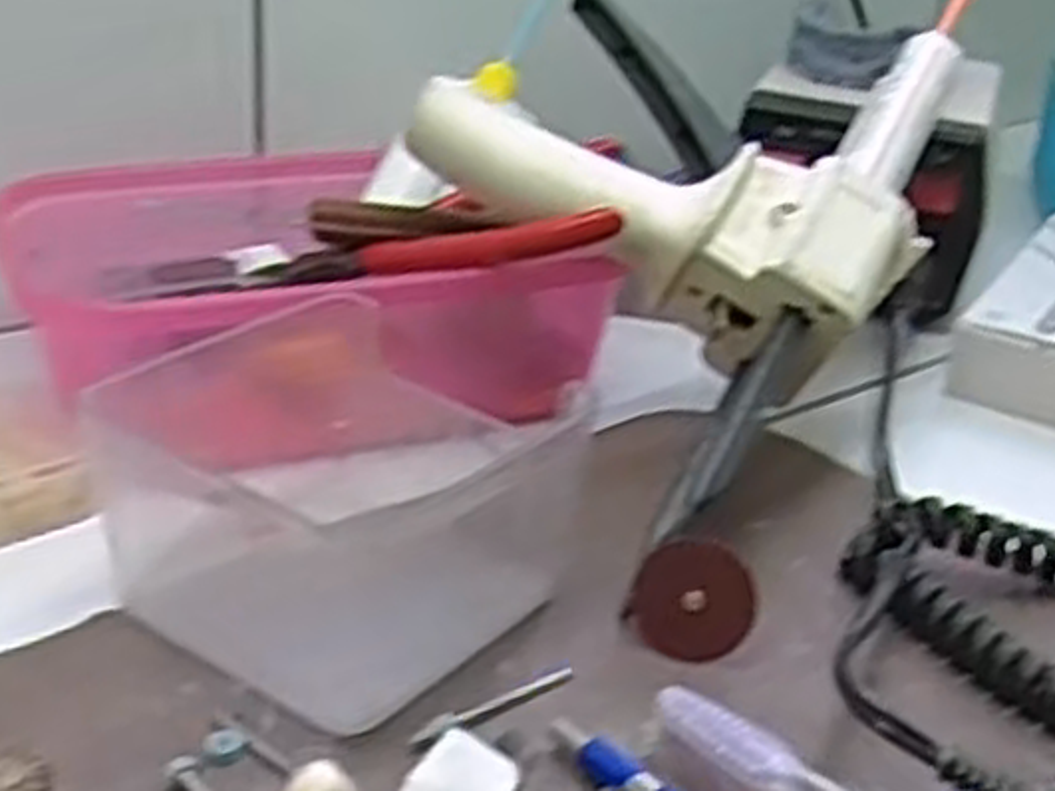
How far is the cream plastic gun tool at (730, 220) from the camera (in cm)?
50.1
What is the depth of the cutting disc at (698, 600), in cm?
38.6
